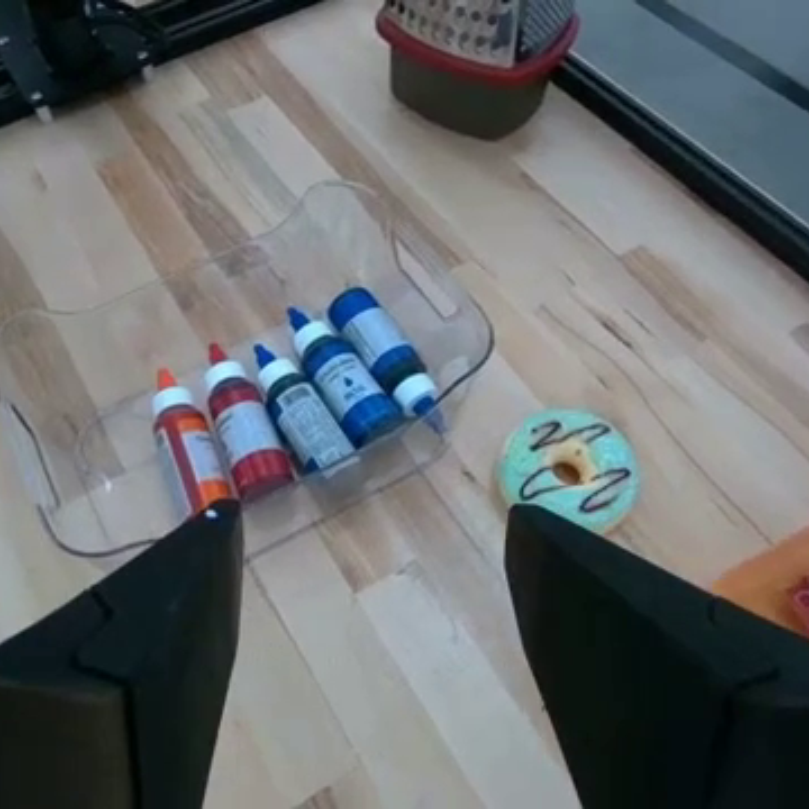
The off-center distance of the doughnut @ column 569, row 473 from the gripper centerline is one hundred forty-six millimetres right.
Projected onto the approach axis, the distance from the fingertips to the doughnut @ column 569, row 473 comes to three hundred four millimetres.
